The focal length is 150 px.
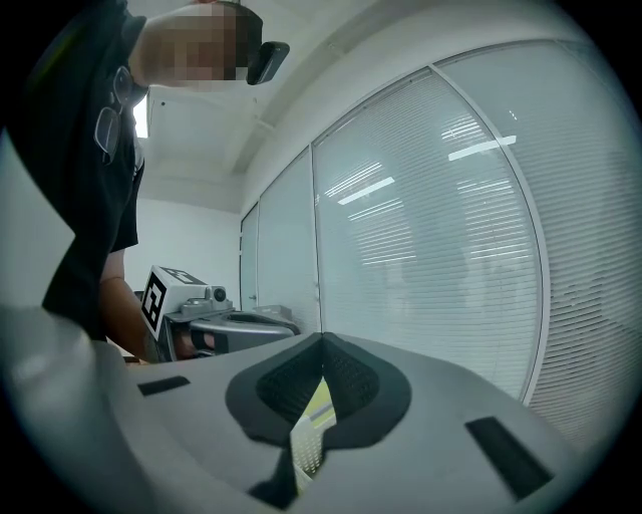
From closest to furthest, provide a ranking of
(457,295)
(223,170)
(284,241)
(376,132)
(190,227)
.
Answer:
(457,295)
(376,132)
(284,241)
(190,227)
(223,170)

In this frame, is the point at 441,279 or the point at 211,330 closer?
the point at 211,330

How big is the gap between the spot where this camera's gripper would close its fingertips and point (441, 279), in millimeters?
616

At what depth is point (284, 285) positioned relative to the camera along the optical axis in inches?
51.38

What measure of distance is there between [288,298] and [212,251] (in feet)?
6.151

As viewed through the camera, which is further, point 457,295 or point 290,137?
point 290,137

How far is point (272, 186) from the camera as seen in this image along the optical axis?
1.689m

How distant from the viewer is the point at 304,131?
1.329 meters

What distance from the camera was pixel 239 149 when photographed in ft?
6.850

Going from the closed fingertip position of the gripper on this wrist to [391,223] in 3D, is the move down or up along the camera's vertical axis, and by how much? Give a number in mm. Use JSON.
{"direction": "up", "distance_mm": 211}

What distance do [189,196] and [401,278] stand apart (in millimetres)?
3218

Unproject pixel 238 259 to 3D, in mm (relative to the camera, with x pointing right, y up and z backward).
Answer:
(-1506, -48, -2498)

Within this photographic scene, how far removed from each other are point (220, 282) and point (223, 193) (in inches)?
66.05

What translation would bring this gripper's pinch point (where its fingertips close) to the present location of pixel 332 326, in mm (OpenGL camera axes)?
(68, -383, -788)

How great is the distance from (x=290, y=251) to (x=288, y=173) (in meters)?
0.850

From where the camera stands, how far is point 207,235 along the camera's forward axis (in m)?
2.179

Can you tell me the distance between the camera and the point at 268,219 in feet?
5.449

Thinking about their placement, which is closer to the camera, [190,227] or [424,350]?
[424,350]

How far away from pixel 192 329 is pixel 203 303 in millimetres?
35

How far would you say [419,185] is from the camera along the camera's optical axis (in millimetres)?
571

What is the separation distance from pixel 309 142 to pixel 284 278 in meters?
1.283

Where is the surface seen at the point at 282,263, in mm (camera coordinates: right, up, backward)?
(-366, -61, -1346)

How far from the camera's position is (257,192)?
2.061 metres

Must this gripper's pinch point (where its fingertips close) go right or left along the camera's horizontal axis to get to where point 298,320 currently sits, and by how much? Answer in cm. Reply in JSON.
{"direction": "left", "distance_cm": 18.4}

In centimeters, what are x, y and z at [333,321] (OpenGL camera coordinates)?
(6.6, -40.0, -89.0)

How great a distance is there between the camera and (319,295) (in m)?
0.985

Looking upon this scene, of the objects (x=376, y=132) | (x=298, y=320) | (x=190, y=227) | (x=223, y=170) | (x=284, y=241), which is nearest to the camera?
(x=376, y=132)
